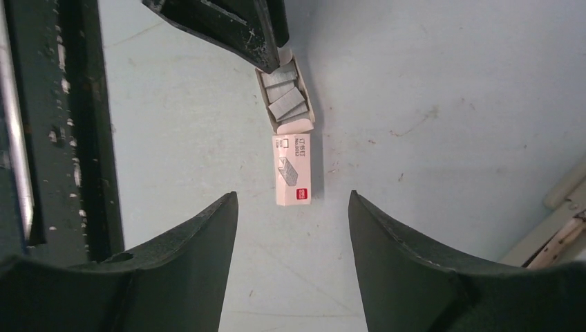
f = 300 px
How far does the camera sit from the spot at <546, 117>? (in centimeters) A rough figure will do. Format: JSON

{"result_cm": 23}

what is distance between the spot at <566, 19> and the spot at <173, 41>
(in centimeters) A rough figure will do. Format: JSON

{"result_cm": 30}

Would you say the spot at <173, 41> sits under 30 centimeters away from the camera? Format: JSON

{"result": true}

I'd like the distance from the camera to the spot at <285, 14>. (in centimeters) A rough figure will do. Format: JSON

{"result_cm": 21}

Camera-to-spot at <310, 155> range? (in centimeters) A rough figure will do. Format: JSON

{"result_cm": 24}

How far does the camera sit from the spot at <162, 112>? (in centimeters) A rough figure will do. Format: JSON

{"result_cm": 25}

